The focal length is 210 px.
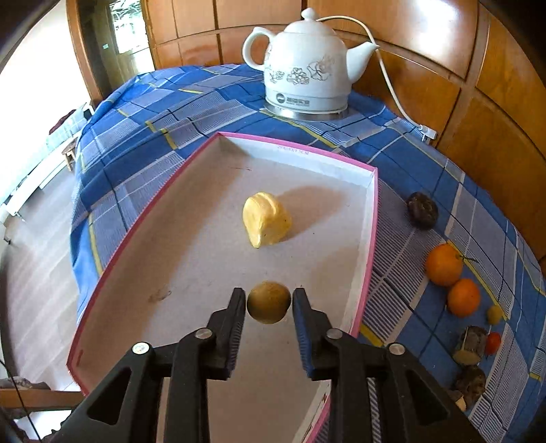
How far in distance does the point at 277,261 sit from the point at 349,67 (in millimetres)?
304

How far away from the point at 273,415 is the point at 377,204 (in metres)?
0.19

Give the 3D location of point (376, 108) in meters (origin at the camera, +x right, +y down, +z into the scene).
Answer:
(0.228, -0.274, 0.338)

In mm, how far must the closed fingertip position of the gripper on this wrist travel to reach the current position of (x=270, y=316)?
18

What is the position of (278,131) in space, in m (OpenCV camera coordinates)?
(0.014, -0.154, 0.275)

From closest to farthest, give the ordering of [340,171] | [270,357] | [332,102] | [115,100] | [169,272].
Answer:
[270,357]
[169,272]
[340,171]
[332,102]
[115,100]

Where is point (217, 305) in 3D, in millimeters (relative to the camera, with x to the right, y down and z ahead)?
(-39, 52, 151)

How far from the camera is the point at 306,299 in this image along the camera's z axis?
106 millimetres

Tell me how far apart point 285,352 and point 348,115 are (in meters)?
0.38

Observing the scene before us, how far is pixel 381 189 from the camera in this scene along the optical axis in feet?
0.70

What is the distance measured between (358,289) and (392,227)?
0.10 meters

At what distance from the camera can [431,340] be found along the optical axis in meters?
0.13

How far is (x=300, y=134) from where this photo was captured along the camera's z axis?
0.27 meters

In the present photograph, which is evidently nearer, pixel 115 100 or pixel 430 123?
pixel 430 123

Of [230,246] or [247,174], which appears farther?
[247,174]

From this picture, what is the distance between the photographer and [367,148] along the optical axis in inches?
9.84

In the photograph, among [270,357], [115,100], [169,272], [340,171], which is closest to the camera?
[270,357]

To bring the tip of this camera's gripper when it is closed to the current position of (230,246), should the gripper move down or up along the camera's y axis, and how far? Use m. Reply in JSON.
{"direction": "up", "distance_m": 0.029}

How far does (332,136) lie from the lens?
0.868 feet

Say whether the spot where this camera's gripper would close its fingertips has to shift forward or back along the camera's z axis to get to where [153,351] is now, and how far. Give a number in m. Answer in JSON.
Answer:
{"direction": "back", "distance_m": 0.063}

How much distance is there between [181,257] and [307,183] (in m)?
0.15

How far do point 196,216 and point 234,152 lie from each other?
9.8 cm

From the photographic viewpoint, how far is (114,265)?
0.468 feet

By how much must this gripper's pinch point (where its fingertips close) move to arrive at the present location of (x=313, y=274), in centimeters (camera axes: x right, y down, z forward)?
(3.5, -0.7, 3.3)

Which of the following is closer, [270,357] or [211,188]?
[270,357]

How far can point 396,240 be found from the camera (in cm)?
18.2

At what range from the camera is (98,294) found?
12.7 centimetres
